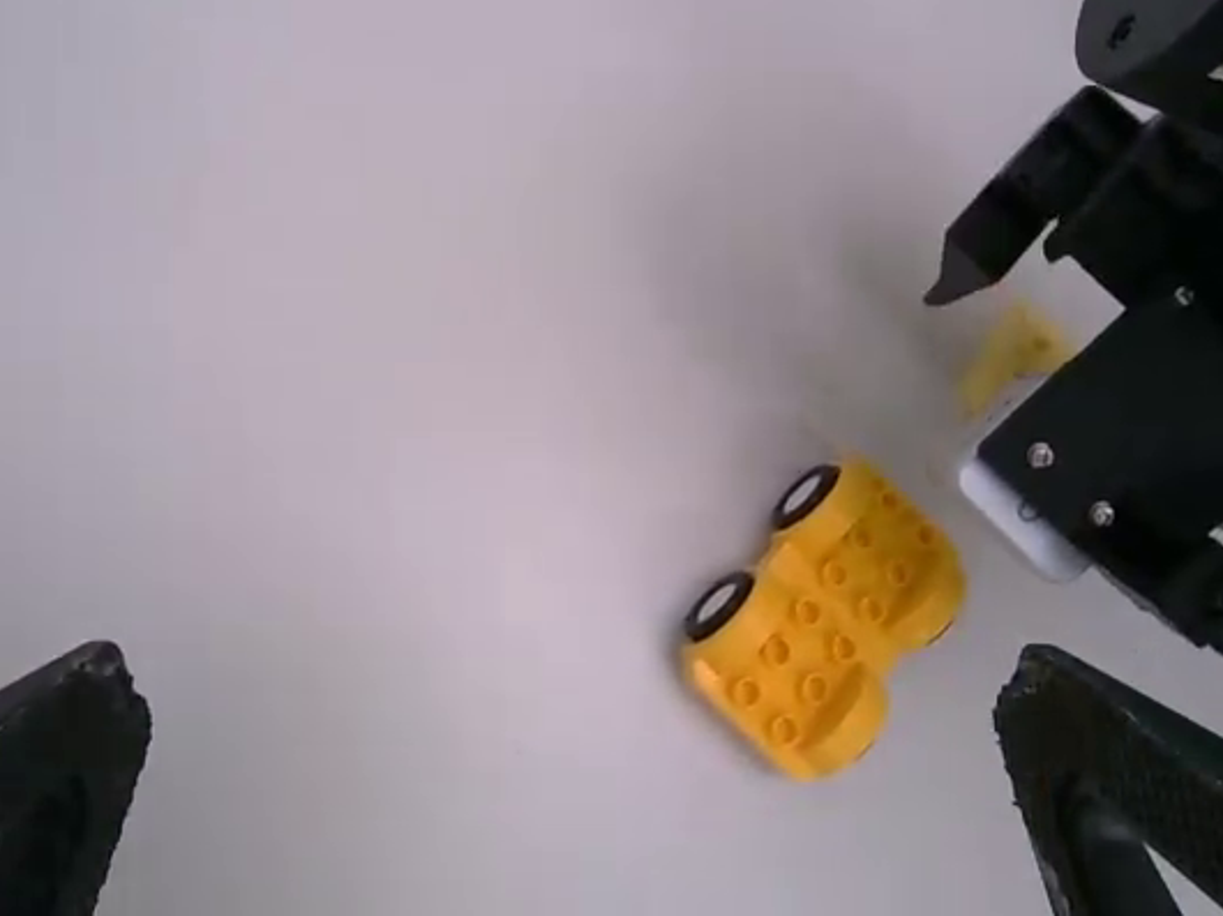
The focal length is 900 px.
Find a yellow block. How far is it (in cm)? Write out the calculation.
Pixel: (1016, 361)
Edges: (958, 386), (1053, 324)
Size in pixels = √((1053 − 958)² + (386 − 324)²) = 113 px
Actual size ≈ 4.2 cm
Depth = focal length × actual size ÷ size in pixels = 900 × 4.2 ÷ 113 = 33.5 cm
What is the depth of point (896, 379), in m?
0.33
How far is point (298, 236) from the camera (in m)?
0.29
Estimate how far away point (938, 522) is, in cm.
32.3
